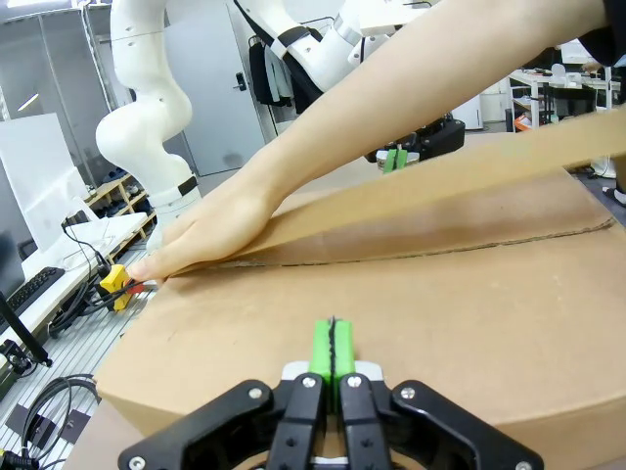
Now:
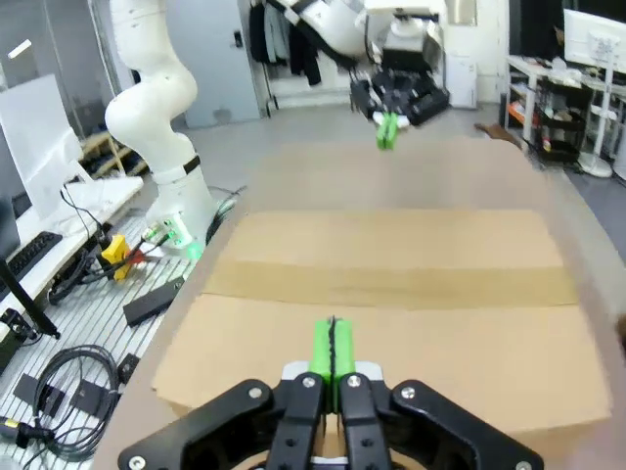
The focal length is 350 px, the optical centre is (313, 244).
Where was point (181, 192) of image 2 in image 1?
[178, 215]
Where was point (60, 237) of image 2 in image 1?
[62, 271]
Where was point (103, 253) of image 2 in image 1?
[101, 282]
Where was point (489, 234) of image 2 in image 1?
[505, 190]
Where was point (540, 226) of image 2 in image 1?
[562, 178]
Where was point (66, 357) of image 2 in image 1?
[59, 387]
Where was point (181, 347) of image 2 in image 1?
[137, 337]
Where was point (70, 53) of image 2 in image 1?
[77, 102]
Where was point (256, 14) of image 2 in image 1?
[255, 53]
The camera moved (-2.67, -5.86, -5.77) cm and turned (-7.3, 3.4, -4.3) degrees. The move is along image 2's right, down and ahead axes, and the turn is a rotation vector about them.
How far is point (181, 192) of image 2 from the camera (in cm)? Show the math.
In image 1: (178, 215)
Lens distortion: too large to triangulate
Depth by eye ≈ 73.4 cm
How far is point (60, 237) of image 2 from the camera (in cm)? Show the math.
In image 1: (62, 271)
Lens distortion: too large to triangulate
Depth by eye ≈ 81.7 cm
